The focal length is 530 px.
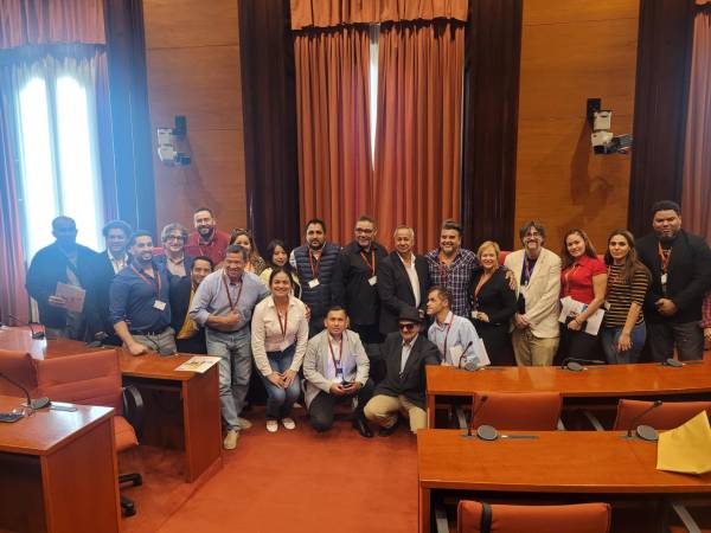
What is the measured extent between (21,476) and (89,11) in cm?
534

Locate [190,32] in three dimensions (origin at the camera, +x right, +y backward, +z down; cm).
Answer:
(-179, -571, -253)

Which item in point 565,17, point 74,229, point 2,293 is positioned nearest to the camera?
point 74,229

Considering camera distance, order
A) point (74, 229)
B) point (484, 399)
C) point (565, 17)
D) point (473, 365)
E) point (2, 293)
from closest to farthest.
point (484, 399) < point (473, 365) < point (74, 229) < point (565, 17) < point (2, 293)

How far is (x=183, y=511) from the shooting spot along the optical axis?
294 cm

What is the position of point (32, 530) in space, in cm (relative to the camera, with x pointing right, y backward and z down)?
(-153, -250, 125)

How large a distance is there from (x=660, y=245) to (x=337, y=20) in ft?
12.0

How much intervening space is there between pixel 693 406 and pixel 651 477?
2.22 feet

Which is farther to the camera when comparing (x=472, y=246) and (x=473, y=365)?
(x=472, y=246)

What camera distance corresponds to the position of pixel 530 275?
3822mm

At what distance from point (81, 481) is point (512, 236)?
435cm

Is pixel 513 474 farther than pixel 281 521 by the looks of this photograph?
No

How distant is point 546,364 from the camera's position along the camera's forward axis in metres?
3.79

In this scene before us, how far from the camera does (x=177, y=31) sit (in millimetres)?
5742

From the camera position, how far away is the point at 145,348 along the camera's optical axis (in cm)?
353

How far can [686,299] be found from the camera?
358 cm

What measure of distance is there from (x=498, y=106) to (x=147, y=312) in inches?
149

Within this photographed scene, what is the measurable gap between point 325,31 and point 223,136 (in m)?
1.55

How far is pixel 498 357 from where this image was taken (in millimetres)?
3953

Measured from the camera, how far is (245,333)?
12.7 ft

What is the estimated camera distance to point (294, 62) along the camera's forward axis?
556cm

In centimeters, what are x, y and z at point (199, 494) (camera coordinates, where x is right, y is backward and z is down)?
(-91, -310, 134)

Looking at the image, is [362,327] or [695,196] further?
[695,196]
